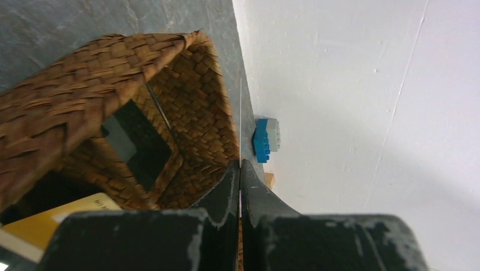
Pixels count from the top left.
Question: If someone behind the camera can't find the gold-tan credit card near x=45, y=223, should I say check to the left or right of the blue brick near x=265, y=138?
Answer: Left

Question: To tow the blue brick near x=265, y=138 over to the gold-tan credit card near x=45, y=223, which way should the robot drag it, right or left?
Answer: Left

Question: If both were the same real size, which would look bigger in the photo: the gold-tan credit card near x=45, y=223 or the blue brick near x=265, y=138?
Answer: The gold-tan credit card

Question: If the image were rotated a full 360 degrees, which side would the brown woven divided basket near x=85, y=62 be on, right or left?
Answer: Left

